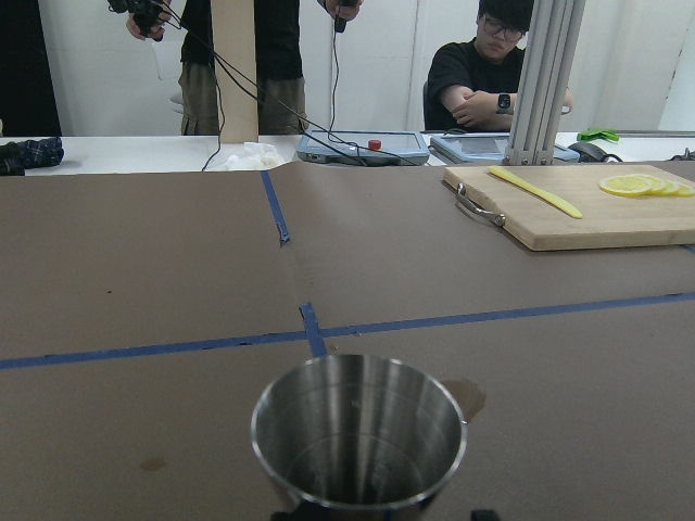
**Question:** How much deeper does the point at (496, 329) sit in the image than the point at (130, 429), in millimetres? Return JSON.
**Answer:** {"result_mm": 99}

**Question:** Tell me how far into the scene the point at (528, 381) sits, measured from the camera. In millimetres, please. Return JSON.
**Answer:** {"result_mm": 313}

**Question:** What is the depth value of the point at (556, 269), in millimetres? Return JSON.
**Answer:** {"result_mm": 454}

